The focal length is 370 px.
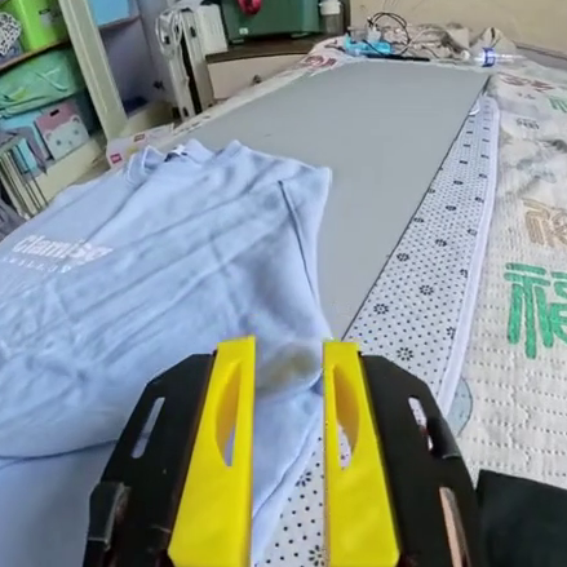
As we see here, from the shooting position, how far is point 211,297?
1.256 ft

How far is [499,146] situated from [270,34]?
2.13 meters

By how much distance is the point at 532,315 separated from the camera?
0.33m

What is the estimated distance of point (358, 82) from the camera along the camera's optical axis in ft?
3.76

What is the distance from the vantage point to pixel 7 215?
79.60 inches

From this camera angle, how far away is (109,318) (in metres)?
0.38

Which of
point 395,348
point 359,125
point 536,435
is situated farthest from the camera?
point 359,125

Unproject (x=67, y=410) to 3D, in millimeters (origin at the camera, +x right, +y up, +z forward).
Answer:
(-203, -111, 291)

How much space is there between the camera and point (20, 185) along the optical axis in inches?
87.47

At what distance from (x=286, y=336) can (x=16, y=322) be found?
367 millimetres

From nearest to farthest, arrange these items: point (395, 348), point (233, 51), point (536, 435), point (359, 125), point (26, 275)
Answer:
point (536, 435) < point (395, 348) < point (26, 275) < point (359, 125) < point (233, 51)

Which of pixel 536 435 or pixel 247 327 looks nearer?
pixel 536 435

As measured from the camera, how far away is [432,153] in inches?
24.75

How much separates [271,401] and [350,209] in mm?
309

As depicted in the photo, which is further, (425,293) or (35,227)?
(35,227)

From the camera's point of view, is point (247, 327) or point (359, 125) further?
point (359, 125)

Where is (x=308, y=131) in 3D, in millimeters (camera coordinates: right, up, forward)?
(52, 334, 773)

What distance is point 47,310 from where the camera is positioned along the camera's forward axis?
0.41 m

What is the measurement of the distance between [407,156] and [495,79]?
103.4 cm

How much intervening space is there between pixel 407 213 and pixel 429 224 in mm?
35

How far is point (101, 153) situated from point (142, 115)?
0.57 m

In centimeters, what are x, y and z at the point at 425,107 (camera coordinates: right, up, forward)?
(35.9, 46.3, 86.1)

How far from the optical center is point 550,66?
1.54 m
